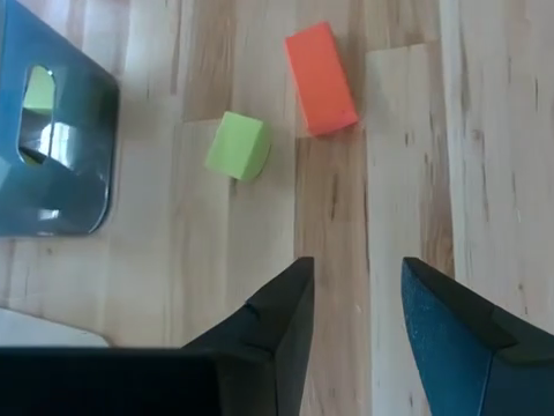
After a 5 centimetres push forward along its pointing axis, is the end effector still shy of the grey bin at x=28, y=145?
Yes.

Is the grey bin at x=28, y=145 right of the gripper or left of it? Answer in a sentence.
Horizontally, the grey bin at x=28, y=145 is offset from the gripper to the left.

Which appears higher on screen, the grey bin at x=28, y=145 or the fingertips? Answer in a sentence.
In the image, the grey bin at x=28, y=145 appears higher than the fingertips.

